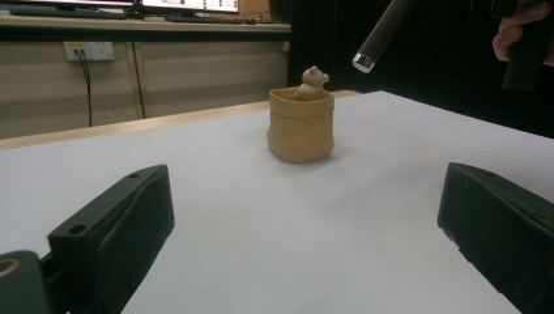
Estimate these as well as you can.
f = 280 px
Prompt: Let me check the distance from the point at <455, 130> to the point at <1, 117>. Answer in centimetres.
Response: The segment joining the point at <455, 130> and the point at <1, 117> has a length of 153.5 centimetres.

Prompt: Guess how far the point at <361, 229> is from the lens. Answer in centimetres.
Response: Relative to the camera, the point at <361, 229> sits at a depth of 24.7 centimetres.

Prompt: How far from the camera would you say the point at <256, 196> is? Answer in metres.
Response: In this image, the depth of the point at <256, 196> is roughly 0.279 metres.

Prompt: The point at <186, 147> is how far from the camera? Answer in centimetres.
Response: The point at <186, 147> sits 36.3 centimetres from the camera.

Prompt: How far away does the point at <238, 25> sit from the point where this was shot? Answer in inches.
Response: The depth of the point at <238, 25> is 58.8 inches.

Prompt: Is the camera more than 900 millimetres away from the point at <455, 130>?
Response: no

